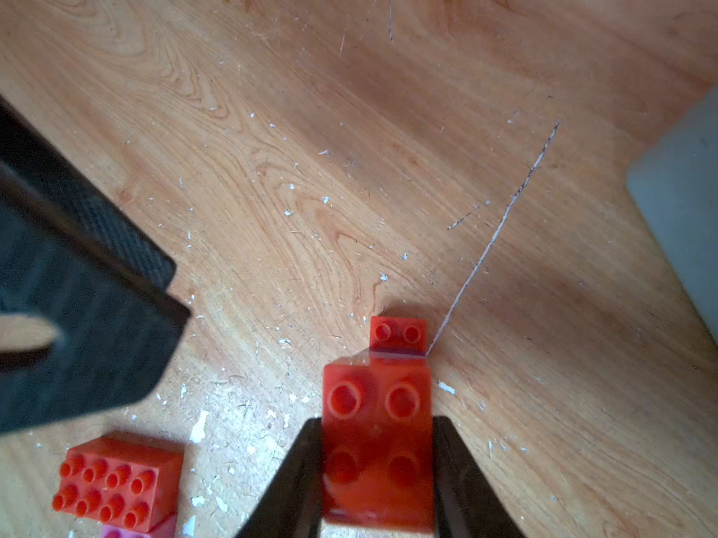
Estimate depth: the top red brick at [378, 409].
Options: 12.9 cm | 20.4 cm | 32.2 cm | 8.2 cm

8.2 cm

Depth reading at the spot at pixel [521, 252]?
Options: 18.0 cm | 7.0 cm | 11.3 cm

18.0 cm

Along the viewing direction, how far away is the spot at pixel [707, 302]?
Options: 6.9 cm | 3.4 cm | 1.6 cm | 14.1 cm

14.1 cm

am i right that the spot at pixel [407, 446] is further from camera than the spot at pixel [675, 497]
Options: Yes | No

No

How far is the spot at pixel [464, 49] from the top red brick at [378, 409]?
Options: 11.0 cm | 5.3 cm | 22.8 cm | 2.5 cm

22.8 cm

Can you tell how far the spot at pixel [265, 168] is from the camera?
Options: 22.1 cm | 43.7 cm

22.1 cm

